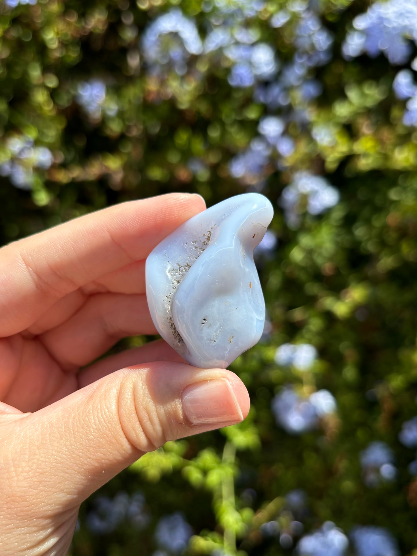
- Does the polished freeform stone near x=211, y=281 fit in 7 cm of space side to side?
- yes
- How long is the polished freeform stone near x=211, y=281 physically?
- From one end to the other, the polished freeform stone near x=211, y=281 is roughly 4.1 cm.
